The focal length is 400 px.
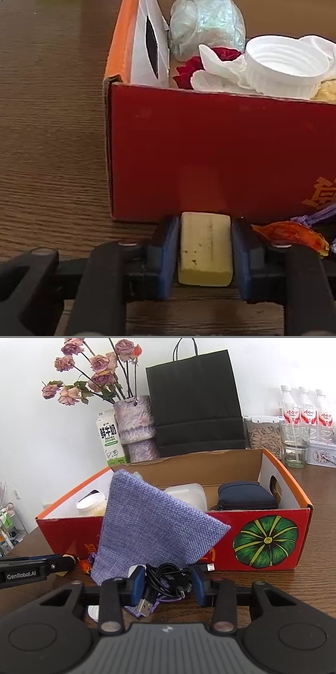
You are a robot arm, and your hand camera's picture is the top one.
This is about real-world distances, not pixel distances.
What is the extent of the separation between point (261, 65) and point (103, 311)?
131 millimetres

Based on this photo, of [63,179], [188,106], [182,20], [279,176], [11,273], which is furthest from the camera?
[182,20]

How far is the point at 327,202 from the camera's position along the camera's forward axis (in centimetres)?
17.2

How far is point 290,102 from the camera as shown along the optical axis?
0.135m

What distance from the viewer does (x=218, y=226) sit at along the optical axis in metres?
0.146

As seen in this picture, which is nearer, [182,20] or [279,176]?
[279,176]

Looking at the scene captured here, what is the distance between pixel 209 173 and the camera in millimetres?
158

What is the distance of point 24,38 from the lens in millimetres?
338

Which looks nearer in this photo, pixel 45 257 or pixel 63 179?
pixel 45 257

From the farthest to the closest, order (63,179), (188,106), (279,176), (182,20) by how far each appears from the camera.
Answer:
(182,20), (63,179), (279,176), (188,106)

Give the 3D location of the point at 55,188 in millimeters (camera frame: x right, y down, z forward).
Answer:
(-57, 11, 195)

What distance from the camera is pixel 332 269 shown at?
96 mm

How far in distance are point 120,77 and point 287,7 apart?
0.835 feet

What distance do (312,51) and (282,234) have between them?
0.303 feet

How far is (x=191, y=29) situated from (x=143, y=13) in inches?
2.11

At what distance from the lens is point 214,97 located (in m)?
0.134

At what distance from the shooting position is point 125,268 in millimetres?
94

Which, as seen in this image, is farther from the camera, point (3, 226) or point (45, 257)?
point (3, 226)

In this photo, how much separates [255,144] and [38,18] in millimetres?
321

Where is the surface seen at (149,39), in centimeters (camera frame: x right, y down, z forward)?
(-1.2, -7.8, 23.4)

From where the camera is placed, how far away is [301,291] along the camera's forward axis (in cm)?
7.8

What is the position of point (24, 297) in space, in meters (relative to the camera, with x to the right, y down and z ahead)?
(-0.030, 0.027, 0.075)

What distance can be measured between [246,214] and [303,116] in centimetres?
5.6
